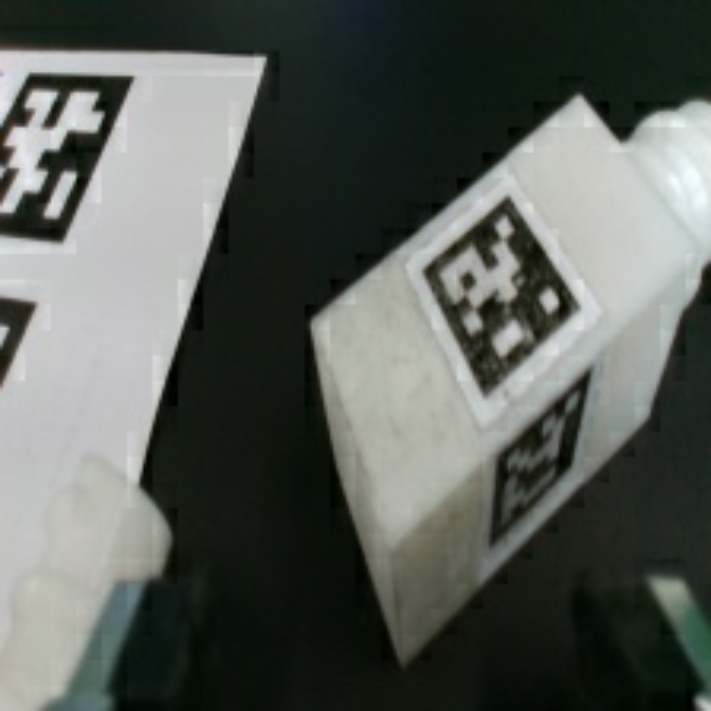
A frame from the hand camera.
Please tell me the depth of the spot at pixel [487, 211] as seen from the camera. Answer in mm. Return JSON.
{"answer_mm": 97}

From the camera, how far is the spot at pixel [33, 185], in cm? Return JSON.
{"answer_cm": 16.9}

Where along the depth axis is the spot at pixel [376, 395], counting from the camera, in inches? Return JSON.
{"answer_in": 3.3}

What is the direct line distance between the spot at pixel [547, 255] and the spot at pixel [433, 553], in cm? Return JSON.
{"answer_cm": 3.7}

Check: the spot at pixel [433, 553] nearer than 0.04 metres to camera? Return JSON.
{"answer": false}

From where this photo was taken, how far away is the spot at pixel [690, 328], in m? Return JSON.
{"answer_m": 0.118}

